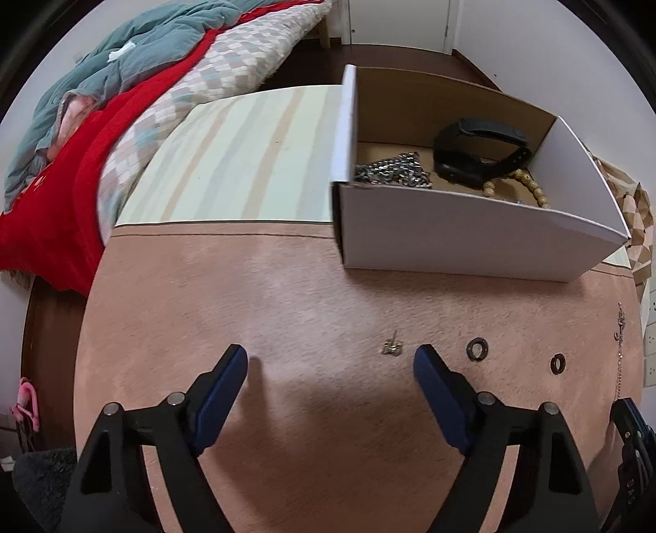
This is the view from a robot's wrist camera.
Along the optical axis, point (512, 196) is offset behind point (508, 379) by 4.7 centimetres.
Point (190, 241) is more remote from the camera than point (502, 140) by 4.5 centimetres.
The range from the camera to point (234, 471) is 10.5 centimetres.
Point (433, 468) lies at roughly 10.0 centimetres from the camera.
The camera is separated from point (406, 465) by 10.2 centimetres.
From point (508, 379) to point (512, 196) it is 14.4 centimetres.
